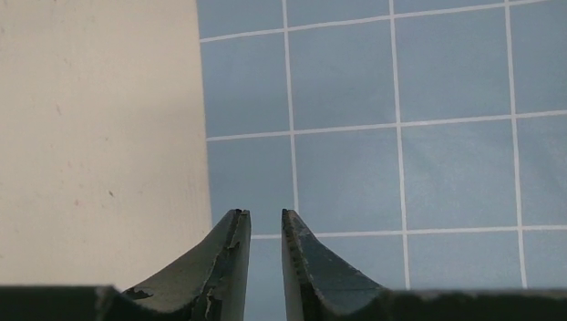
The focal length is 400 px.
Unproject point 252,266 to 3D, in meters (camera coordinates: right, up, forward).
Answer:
(-0.025, -0.087, 0.322)

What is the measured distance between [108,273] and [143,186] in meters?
0.085

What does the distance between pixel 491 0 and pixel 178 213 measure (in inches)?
11.61

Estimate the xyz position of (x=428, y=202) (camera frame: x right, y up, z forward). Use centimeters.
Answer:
(11.0, -3.2, 30.3)

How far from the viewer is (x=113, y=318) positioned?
32 millimetres

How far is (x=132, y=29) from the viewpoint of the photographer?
342 millimetres

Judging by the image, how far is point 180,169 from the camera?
334mm

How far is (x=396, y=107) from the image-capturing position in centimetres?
30.7

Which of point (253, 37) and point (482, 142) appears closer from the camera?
point (482, 142)

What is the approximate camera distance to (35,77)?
356mm

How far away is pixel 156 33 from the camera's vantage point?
33.8 centimetres

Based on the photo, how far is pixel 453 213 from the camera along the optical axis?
0.300 meters

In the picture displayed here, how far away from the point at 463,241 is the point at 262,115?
182 mm

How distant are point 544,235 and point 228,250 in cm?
28.1

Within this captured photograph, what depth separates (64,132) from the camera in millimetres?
351

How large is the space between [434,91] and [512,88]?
5.4cm

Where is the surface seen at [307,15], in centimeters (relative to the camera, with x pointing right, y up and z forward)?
(1.9, 11.5, 31.8)

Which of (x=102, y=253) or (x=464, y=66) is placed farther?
(x=102, y=253)

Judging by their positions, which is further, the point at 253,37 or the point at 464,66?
the point at 253,37

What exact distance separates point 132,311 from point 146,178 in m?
0.320

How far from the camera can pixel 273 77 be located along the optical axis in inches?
12.68
